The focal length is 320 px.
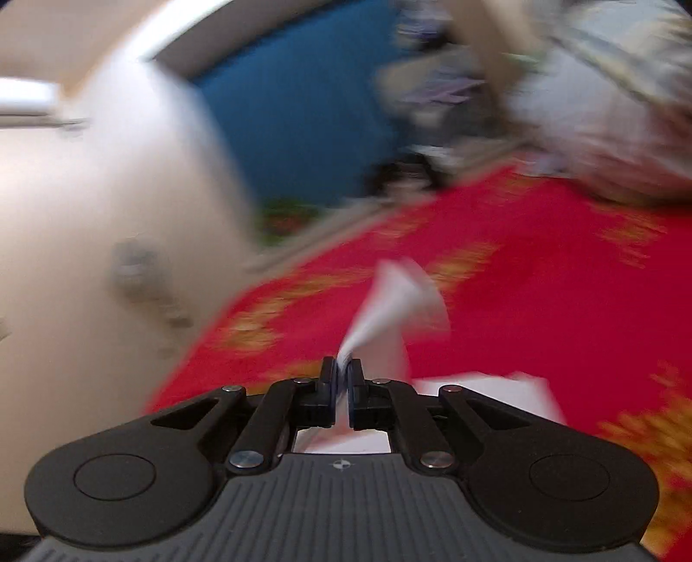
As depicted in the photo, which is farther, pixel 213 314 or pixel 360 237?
pixel 213 314

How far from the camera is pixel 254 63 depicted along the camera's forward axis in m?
2.123

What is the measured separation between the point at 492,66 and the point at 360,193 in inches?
55.22

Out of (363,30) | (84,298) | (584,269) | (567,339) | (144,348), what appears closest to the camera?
(567,339)

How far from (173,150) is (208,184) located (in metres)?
0.366

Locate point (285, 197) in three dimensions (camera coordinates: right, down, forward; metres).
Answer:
(-0.458, -0.735, 2.497)

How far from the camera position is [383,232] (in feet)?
4.253

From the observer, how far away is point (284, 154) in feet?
7.821

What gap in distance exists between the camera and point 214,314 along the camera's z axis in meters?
2.107

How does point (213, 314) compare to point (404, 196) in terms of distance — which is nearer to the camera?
point (404, 196)

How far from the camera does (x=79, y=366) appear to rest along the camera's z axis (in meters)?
1.245

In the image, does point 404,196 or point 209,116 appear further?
point 209,116

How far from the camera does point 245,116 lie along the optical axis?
228.6 cm

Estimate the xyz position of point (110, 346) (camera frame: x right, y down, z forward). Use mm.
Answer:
(-1341, 333, 1505)

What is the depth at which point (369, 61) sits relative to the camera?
209.9 centimetres

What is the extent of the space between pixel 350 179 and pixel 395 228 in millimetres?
1347

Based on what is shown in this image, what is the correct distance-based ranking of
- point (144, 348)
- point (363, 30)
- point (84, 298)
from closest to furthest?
point (84, 298) < point (144, 348) < point (363, 30)

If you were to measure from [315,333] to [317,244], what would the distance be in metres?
1.328

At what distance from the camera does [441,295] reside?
597 mm

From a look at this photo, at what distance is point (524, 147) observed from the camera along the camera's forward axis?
1.659 m

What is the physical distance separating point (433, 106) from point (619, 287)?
5.812 feet

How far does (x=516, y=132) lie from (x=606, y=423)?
2061 millimetres

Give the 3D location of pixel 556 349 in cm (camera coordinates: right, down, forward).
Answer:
(25.4, 7.2, 32.0)
